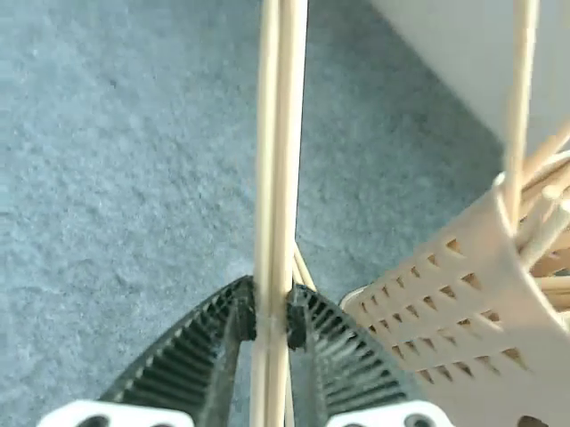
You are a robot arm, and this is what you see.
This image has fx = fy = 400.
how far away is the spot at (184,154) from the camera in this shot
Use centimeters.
30.0 centimeters
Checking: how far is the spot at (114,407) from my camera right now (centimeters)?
7.2 centimeters
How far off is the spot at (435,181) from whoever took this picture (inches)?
14.2 inches
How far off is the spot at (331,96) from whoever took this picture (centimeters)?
37.1 centimeters
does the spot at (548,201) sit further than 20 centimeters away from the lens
no
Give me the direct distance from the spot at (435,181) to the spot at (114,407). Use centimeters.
33.6 centimeters
